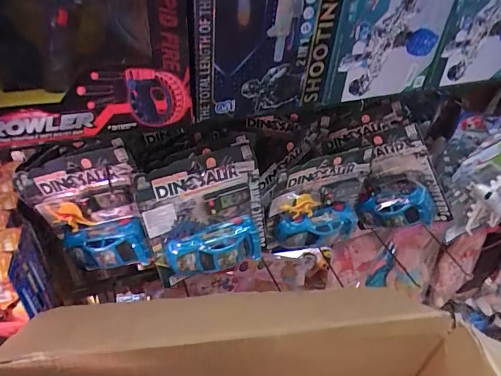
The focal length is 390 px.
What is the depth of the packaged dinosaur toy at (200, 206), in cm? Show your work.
Endpoints: (144, 228), (260, 197)
Actual span ~ 19.8 cm
Span in the image = sqrt((260 - 144)**2 + (228 - 197)**2) = 120 px
Depth = focal length * actual span / span in the image = 390 * 19.8 / 120 = 64.3 cm
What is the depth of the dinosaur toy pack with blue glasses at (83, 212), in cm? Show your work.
Endpoints: (13, 183), (135, 183)
Actual span ~ 20.1 cm
Span in the image = 135 - 13 = 122 px
Depth = focal length * actual span / span in the image = 390 * 20.1 / 122 = 64.3 cm
